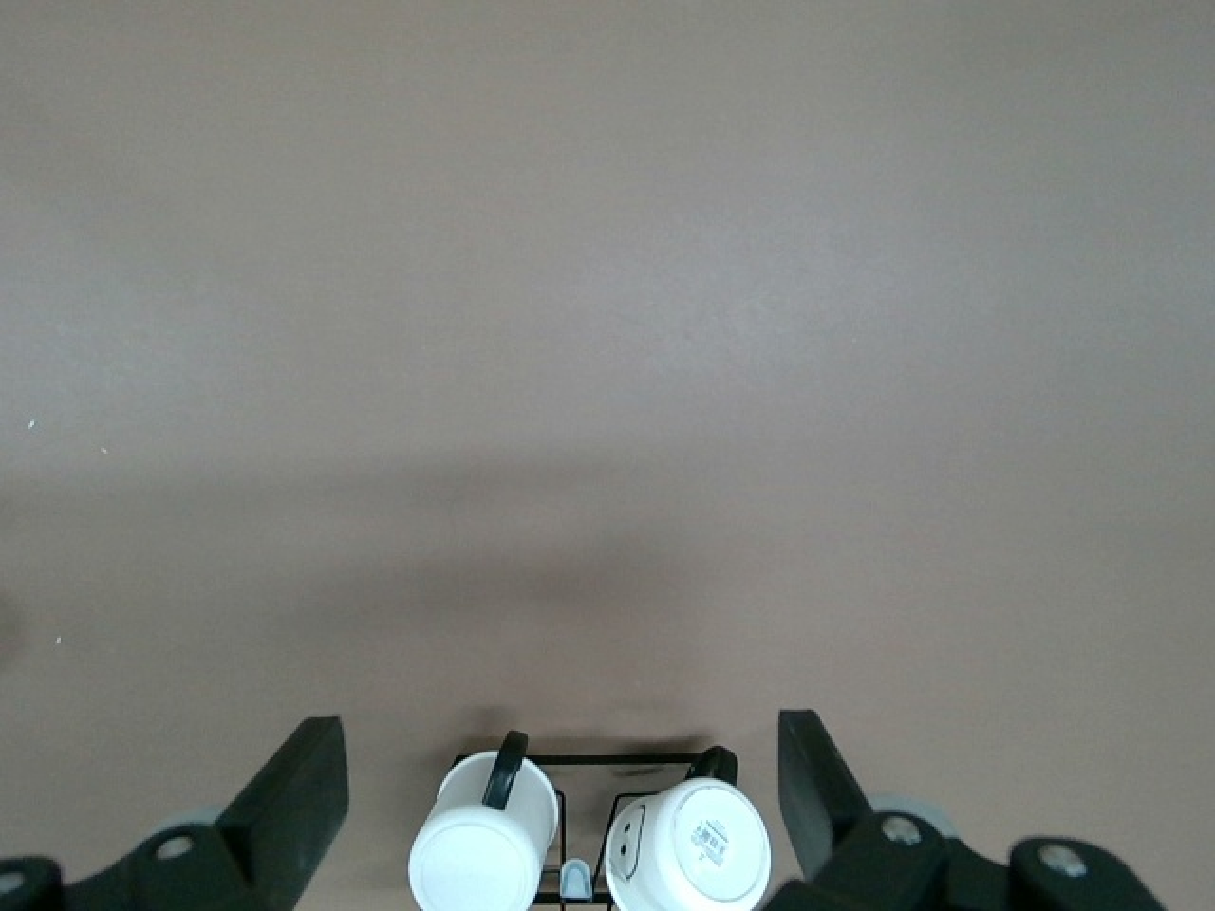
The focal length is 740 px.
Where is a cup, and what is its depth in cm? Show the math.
Position in the image: (479, 853)
Edges: (434, 809), (550, 846)
Size in pixels = √((550 - 434)² + (846 - 809)²) = 122 px
Physical size ≈ 8.5 cm
Distance = focal length × physical size / size in pixels = 740 × 8.5 / 122 = 51.6 cm
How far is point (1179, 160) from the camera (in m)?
0.552
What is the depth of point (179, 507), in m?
0.612
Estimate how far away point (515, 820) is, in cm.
48.5
